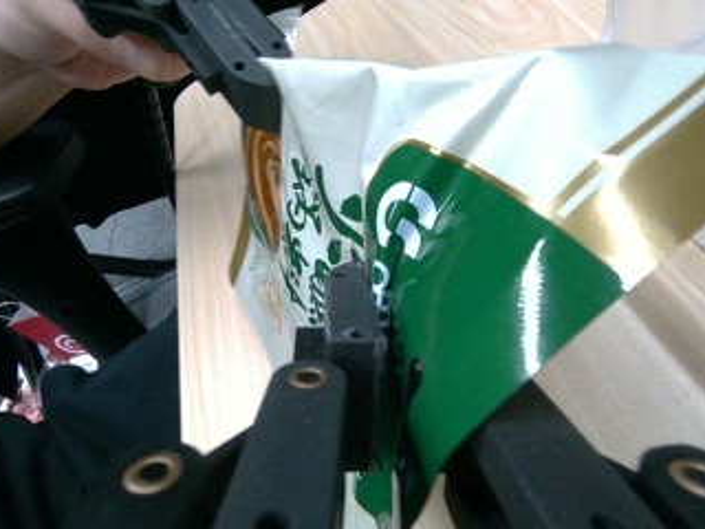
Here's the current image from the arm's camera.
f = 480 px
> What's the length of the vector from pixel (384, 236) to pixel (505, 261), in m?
Approximately 0.029 m.
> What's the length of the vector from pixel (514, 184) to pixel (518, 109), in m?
Approximately 0.012 m.
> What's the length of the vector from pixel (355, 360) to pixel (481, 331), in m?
Approximately 0.021 m.
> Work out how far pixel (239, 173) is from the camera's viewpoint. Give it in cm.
Approximately 31.0 cm.
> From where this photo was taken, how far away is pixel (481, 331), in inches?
Approximately 2.6 in.
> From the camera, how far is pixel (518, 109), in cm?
Approximately 7.0 cm.
